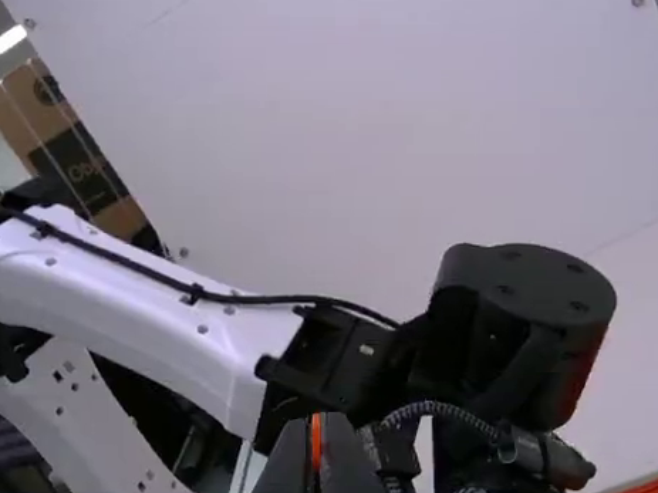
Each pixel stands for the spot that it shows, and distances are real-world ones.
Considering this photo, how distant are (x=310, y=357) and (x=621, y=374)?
0.475 meters

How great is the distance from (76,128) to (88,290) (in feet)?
8.705

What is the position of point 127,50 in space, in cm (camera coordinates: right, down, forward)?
(-28.1, -27.3, 76.4)

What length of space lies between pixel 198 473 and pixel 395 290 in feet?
5.169

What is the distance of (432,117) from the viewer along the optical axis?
2.576ft

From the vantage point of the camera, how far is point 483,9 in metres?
0.738

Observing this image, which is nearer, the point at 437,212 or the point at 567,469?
the point at 567,469

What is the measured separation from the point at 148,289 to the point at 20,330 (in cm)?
11.4

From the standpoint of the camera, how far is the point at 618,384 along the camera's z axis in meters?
0.601

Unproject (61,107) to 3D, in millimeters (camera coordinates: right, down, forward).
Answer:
(-1270, -661, 2597)

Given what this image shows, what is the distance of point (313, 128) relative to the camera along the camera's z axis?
79.4 centimetres

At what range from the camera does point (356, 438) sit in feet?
0.268

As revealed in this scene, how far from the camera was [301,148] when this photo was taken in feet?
2.638

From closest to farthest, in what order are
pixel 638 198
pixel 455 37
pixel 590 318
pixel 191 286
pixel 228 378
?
pixel 590 318 → pixel 228 378 → pixel 191 286 → pixel 455 37 → pixel 638 198

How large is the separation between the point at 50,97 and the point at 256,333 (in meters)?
2.737

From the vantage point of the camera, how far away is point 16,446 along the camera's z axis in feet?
3.084

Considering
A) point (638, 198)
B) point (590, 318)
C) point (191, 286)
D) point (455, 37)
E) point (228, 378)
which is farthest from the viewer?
point (638, 198)

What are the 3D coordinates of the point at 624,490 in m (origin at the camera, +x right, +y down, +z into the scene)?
(0.257, 0.213, 0.490)

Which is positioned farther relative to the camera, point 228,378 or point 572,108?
point 572,108

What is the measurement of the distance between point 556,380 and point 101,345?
0.228m

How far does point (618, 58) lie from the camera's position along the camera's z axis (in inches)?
29.83

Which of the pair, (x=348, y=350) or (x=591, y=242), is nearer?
(x=348, y=350)

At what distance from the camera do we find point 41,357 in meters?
0.356
